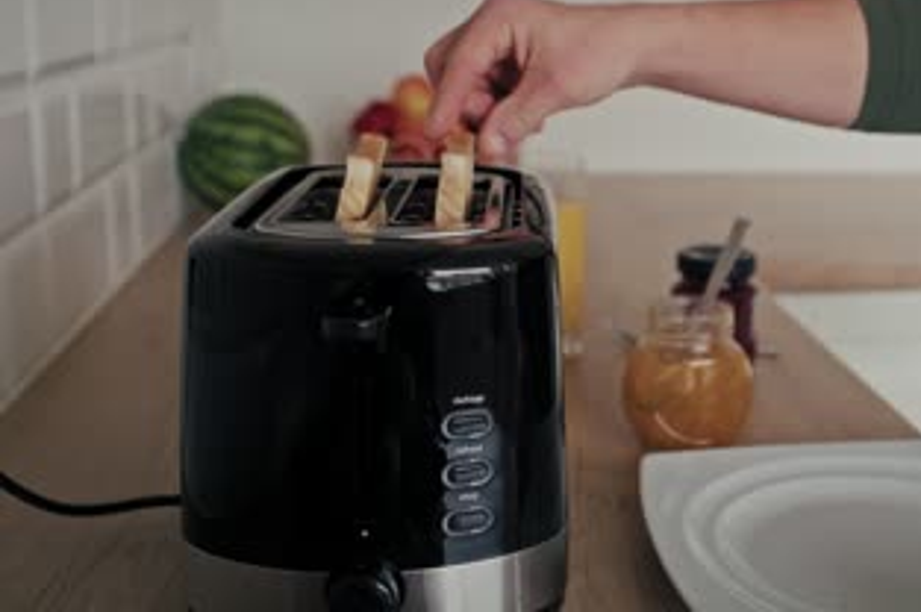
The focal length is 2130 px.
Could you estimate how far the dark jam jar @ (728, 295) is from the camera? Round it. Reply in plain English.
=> The camera is separated from the dark jam jar @ (728, 295) by 1.4 m.
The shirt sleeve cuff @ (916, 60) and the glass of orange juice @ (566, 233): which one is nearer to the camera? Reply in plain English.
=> Weighing the shirt sleeve cuff @ (916, 60) against the glass of orange juice @ (566, 233) for camera distance, the nearer is the shirt sleeve cuff.
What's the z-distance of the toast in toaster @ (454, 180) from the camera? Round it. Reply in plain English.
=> From the viewpoint of this photo, the toast in toaster @ (454, 180) is 1.1 m away.
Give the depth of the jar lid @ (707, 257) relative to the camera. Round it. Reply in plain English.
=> The picture puts the jar lid @ (707, 257) at a depth of 1.4 m.
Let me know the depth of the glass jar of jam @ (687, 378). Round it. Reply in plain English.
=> The distance from the camera to the glass jar of jam @ (687, 378) comes out to 1.3 m.
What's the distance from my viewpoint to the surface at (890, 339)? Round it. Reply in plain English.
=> The picture puts the surface at (890, 339) at a depth of 1.9 m.
